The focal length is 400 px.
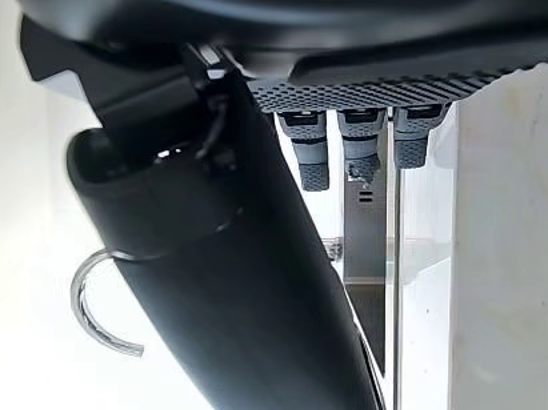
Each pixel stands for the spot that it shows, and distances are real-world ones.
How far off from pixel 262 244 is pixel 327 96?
0.037 metres

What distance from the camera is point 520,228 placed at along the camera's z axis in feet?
0.486

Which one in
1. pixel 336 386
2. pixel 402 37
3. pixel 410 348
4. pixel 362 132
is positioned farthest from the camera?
pixel 410 348

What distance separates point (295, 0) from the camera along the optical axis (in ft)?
0.153

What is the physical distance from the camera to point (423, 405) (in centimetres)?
19.0

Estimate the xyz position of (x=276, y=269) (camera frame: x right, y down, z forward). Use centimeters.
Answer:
(0.0, 1.1, 6.6)

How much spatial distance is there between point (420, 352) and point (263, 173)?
0.165 metres

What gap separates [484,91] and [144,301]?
13.9 centimetres

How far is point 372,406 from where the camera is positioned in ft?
0.301

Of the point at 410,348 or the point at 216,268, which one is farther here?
the point at 410,348

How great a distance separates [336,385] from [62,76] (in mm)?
71

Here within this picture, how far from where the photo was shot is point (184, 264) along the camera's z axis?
0.210 ft

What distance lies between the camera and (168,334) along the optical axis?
0.236 feet

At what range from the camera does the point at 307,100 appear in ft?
0.283

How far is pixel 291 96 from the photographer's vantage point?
84 millimetres

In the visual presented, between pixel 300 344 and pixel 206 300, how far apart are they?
19 millimetres

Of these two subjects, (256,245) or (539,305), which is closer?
(256,245)

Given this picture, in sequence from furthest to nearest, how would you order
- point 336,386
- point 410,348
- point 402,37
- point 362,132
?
point 410,348 > point 362,132 > point 336,386 > point 402,37

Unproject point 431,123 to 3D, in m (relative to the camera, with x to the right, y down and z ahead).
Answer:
(0.055, -0.029, 0.137)

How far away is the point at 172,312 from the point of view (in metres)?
0.068

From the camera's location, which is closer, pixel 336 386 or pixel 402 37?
pixel 402 37

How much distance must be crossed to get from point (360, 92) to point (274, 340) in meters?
0.050

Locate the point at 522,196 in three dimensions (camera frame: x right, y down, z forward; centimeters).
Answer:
(9.5, -0.3, 14.7)
